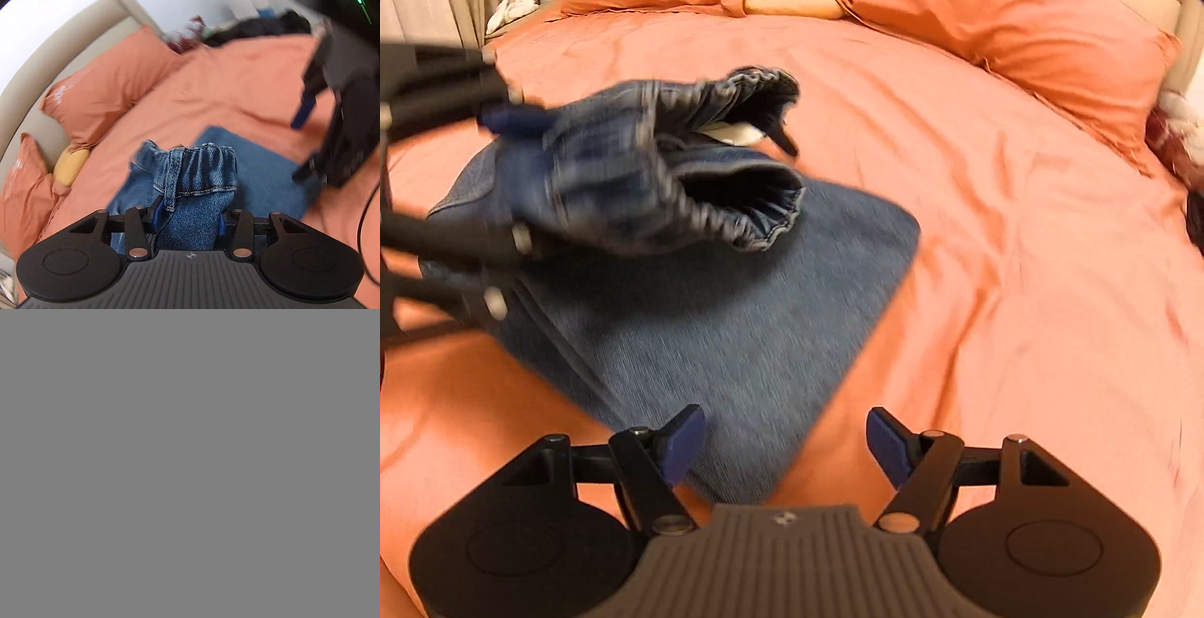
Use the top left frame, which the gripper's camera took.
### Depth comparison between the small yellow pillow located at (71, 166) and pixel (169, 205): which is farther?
small yellow pillow located at (71, 166)

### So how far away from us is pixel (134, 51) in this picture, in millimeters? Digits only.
640

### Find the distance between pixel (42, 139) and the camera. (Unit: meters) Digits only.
0.654

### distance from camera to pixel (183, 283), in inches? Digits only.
1.8

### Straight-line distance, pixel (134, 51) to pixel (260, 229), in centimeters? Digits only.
80.9

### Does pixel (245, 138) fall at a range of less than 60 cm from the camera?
yes

